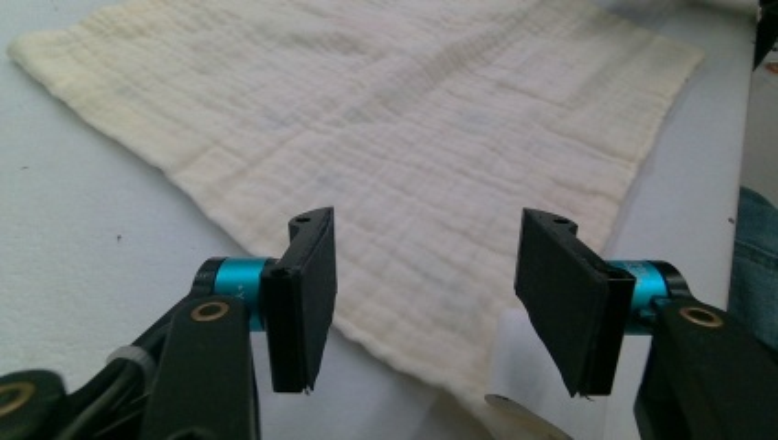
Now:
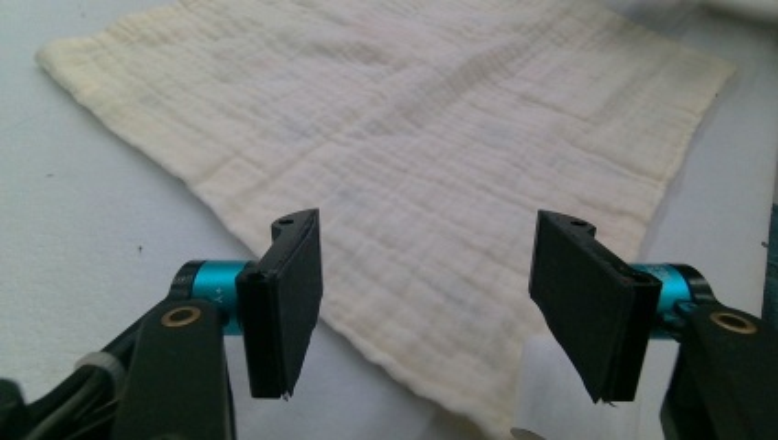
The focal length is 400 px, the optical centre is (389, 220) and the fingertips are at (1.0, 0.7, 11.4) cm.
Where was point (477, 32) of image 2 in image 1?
[455, 21]
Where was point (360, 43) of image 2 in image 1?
[338, 33]
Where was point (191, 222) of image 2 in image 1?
[170, 211]
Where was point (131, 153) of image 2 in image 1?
[107, 144]
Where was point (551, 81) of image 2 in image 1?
[527, 68]
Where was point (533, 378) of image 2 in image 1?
[506, 347]
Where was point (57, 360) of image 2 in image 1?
[36, 348]
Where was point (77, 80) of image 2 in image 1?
[51, 73]
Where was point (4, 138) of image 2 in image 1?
out of view
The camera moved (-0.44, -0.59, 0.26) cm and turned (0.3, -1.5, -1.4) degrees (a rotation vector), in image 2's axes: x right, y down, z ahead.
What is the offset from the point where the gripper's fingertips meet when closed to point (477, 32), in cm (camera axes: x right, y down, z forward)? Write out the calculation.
Same point in image 1: (455, 21)
Lens distortion: small
Without the rotation = (455, 21) rotated by (-0.3, 1.5, 1.4) degrees = (470, 24)
Parallax in y = 24 - 32 = -8 px, too small to triangulate
Estimated depth ≈ 26.3 cm
Right of the camera ≈ 5.9 cm
Down from the camera ≈ -12.5 cm
From the fingertips = (right, down, depth) - fingertips = (5.9, -12.5, 26.3) - (1.0, 0.7, 11.4) = (4.9, -13.2, 14.9) cm
Between the fingers? no
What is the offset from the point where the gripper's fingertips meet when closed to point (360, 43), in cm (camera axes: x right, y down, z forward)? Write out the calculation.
Same point in image 1: (338, 33)
Lens distortion: small
Without the rotation = (338, 33) rotated by (-0.3, 1.5, 1.4) degrees = (353, 35)
Parallax in y = 35 - 43 = -8 px, too small to triangulate
Estimated depth ≈ 24.4 cm
Right of the camera = (x - centre x) * depth / focal length = (360 - 389) * 24.4 / 400 = -1.8 cm
Down from the camera = (y - centre y) * depth / focal length = (43 - 220) * 24.4 / 400 = -10.8 cm
From the fingertips = (right, down, depth) - fingertips = (-1.8, -10.8, 24.4) - (1.0, 0.7, 11.4) = (-2.8, -11.5, 13.0) cm
Between the fingers? no
